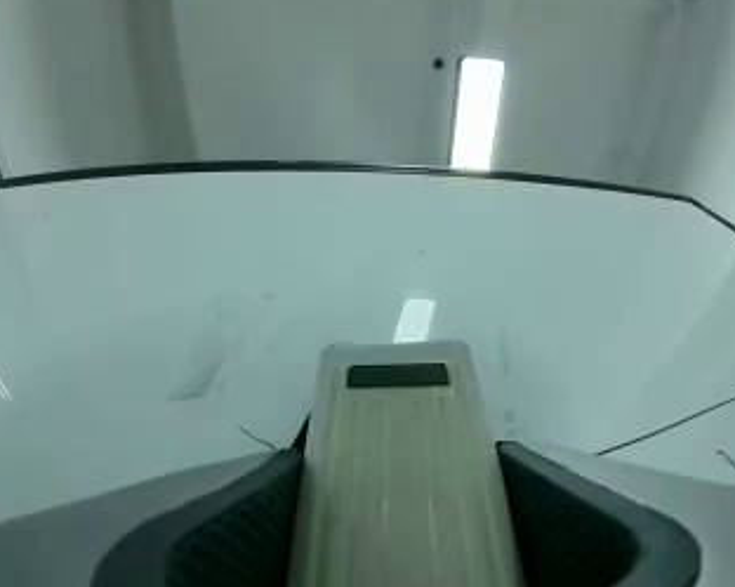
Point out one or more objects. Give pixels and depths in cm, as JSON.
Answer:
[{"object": "eraser", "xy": [404, 552], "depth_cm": 6.9}]

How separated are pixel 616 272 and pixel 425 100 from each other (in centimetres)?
178.7

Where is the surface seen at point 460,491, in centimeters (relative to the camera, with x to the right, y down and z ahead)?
(2.1, 4.7, 7.6)

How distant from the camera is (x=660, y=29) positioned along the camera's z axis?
132.9 cm

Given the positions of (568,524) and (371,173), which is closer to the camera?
(568,524)

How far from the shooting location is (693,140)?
1511 millimetres

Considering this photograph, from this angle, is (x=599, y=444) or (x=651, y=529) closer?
(x=651, y=529)

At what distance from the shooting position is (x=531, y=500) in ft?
0.229

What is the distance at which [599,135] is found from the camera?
1777mm

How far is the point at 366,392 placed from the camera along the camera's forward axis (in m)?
0.095

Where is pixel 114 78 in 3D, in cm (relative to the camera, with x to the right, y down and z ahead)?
(-113.0, -93.2, 125.7)

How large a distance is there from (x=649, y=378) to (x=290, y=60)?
189.4 cm

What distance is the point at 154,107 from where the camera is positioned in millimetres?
1546

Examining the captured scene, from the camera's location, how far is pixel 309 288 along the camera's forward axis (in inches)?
7.09

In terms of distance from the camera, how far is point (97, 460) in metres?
0.100

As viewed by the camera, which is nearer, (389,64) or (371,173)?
(371,173)

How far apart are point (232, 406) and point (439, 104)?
6.389 ft

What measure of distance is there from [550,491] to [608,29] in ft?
7.608
